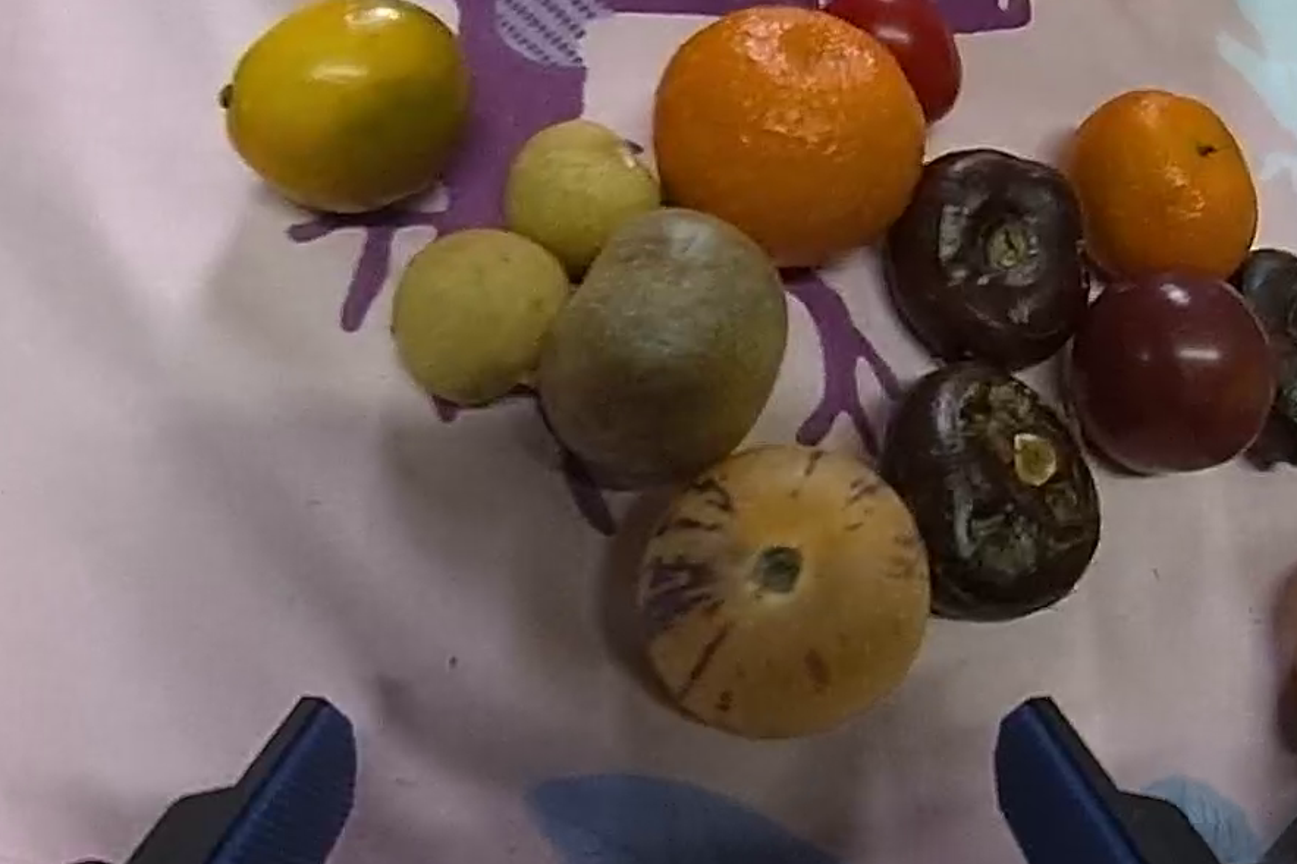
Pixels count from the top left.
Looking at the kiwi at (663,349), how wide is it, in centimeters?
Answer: Approximately 3.3 cm.
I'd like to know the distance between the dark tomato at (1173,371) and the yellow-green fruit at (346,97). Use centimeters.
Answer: Approximately 14.4 cm.
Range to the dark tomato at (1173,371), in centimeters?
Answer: Approximately 13.8 cm.
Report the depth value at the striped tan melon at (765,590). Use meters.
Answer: Approximately 0.117 m.
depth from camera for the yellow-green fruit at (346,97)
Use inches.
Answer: Approximately 5.0 in.
